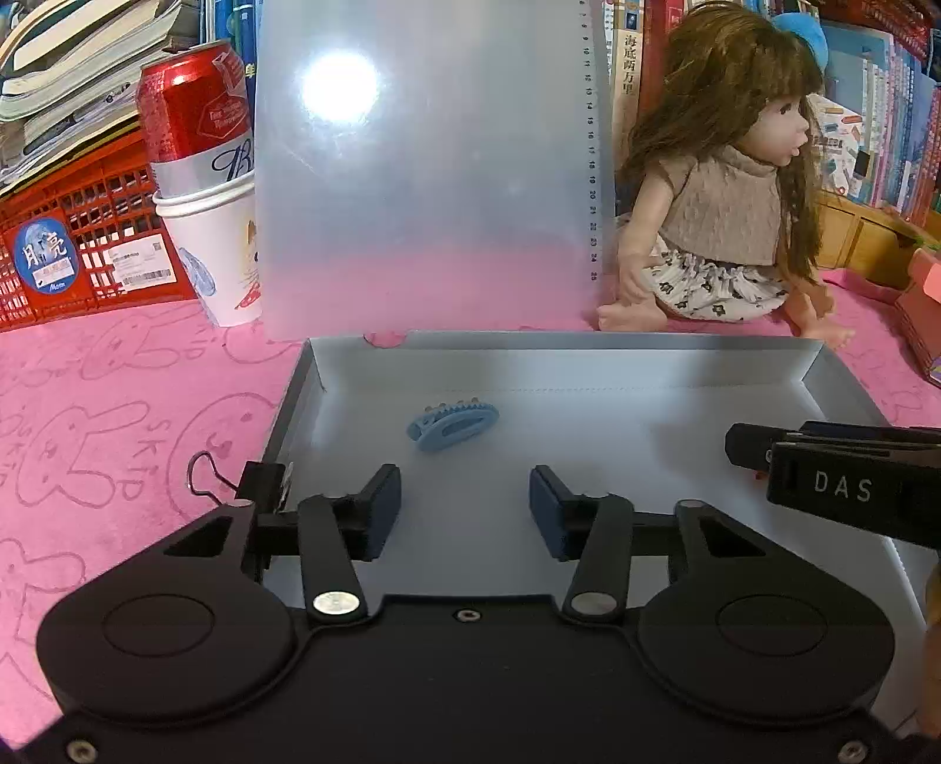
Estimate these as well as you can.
A bar sliding in from the right side of the image would reach which one last, the light blue hair clip near (451, 425) or the paper cup?
Answer: the paper cup
Is a rightward sweep from the image centre the one that risks meeting the paper cup?
Answer: no
Answer true or false: the black binder clip near (265, 479) is to the right of the doll.
Answer: false
Which of the light blue hair clip near (451, 425) or the doll has the larger y coordinate if y increases downward in the image?
Answer: the light blue hair clip
If this photo were printed on thin paper and viewed from the front, which side would the doll be on, right or left?
Answer: right
Would someone who claims the black binder clip near (265, 479) lies left of the image centre be mistaken?
Answer: no
